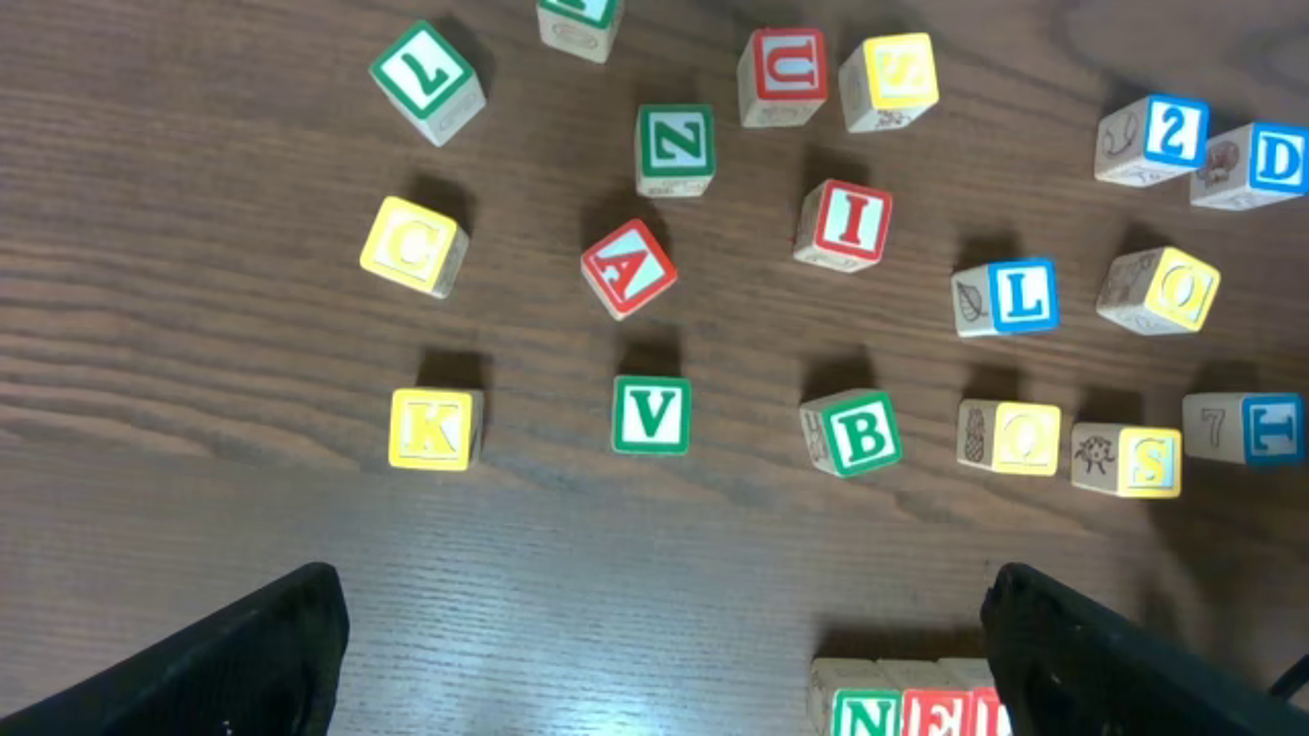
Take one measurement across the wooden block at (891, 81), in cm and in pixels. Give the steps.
Actual span: about 4.0 cm
Endpoints: (840, 89), (936, 76)
Apparent span = sqrt((936 - 840)^2 + (89 - 76)^2) = 97 px
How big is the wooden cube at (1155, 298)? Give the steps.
Actual span: about 4.2 cm
Endpoints: (1142, 334), (1175, 249)
Apparent span = sqrt((1175 - 1142)^2 + (334 - 249)^2) = 91 px
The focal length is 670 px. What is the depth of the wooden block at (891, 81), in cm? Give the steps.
Distance from the camera = focal length * actual span / apparent span = 670 * 4.0 / 97 = 27.6 cm
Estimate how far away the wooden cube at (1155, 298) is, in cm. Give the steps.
Distance from the camera = focal length * actual span / apparent span = 670 * 4.2 / 91 = 30.9 cm
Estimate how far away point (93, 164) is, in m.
0.271
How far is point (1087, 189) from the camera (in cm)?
31.8
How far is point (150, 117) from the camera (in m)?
0.273
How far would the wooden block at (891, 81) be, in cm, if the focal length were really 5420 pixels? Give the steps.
Distance from the camera = focal length * actual span / apparent span = 5420 * 4.0 / 97 = 223.5 cm
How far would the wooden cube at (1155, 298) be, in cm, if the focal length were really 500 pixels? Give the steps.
Distance from the camera = focal length * actual span / apparent span = 500 * 4.2 / 91 = 23.1 cm
